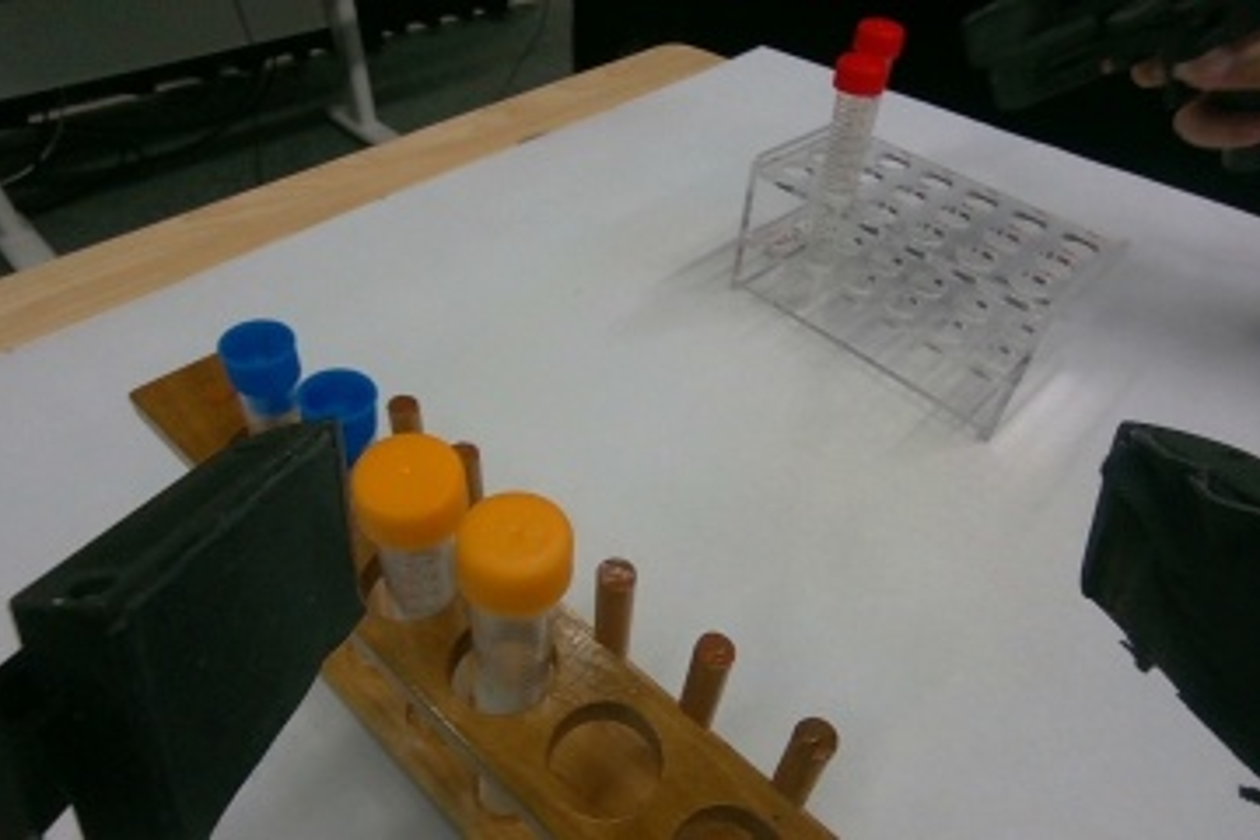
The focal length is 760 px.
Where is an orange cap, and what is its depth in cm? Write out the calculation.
Pixel: (516, 537)
Edges: (514, 495), (514, 614)
Size in pixels = 614 − 495 = 119 px
Physical size ≈ 2.1 cm
Distance = focal length × physical size ÷ size in pixels = 760 × 2.1 ÷ 119 = 13.4 cm
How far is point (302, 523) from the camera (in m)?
0.075
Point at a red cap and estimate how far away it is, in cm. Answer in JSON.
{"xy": [862, 75], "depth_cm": 30.8}
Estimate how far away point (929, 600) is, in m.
0.277
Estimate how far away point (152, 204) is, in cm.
155.0
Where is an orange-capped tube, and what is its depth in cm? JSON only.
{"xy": [407, 481], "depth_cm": 14.4}
